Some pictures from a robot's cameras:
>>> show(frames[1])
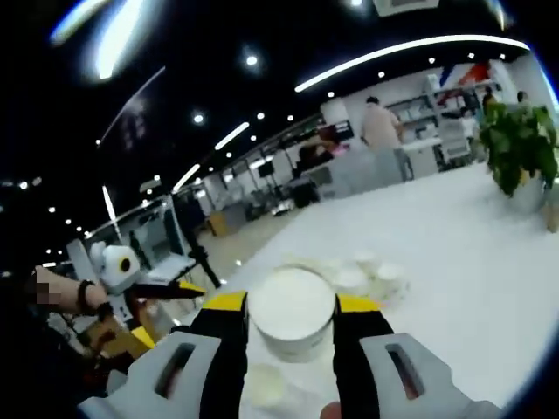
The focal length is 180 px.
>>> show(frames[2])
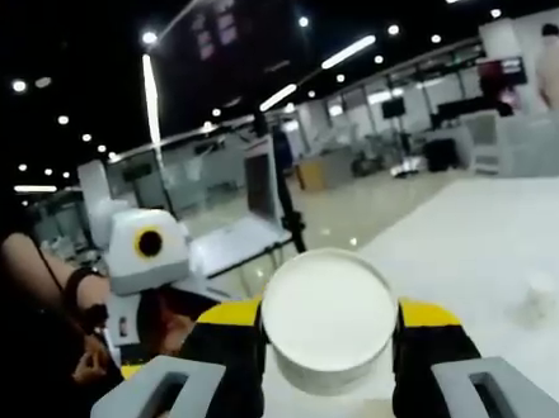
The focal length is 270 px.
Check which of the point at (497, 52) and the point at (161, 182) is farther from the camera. point at (161, 182)
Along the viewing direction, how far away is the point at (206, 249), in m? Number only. 0.791
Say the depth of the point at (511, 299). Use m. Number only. 0.324
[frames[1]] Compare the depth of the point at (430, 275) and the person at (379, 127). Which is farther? person at (379, 127)
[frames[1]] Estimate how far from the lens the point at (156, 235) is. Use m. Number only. 4.530
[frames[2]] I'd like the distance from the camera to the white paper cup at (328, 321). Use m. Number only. 0.093
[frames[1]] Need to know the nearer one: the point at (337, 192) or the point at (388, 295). point at (388, 295)
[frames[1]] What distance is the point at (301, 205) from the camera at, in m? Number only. 4.625
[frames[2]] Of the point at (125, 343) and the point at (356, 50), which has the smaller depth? point at (125, 343)
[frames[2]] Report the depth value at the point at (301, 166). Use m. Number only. 5.515
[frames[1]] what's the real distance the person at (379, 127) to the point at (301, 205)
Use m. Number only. 2.955
